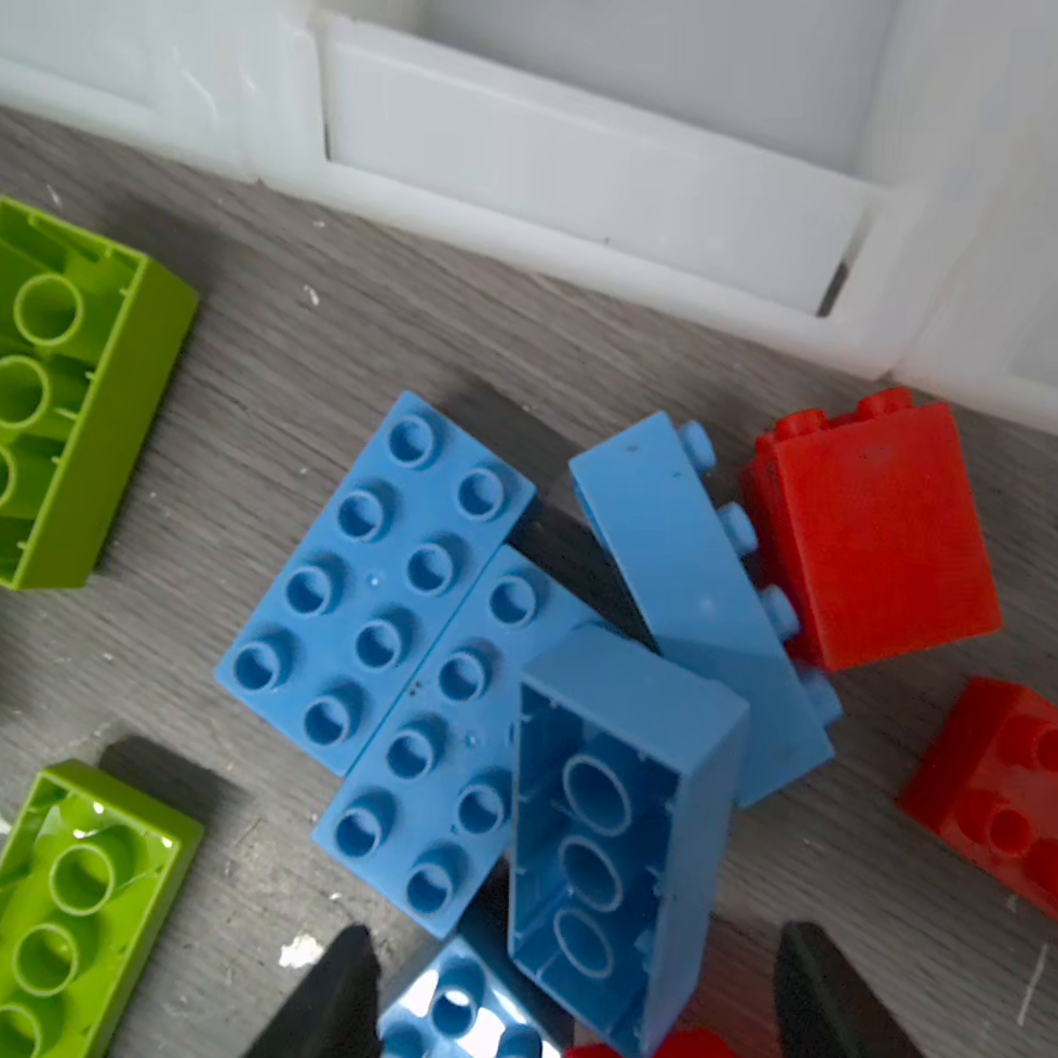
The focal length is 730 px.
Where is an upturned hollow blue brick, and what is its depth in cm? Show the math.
Position in the image: (614, 835)
Edges: (569, 1014), (647, 653)
Apparent span = √((647 - 569)² + (1014 - 653)²) = 369 px
Actual span ≈ 6.0 cm
Depth = focal length × actual span / apparent span = 730 × 6.0 / 369 = 11.9 cm
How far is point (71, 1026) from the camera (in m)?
0.145
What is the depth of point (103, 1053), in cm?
14.6
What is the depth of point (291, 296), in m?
0.159
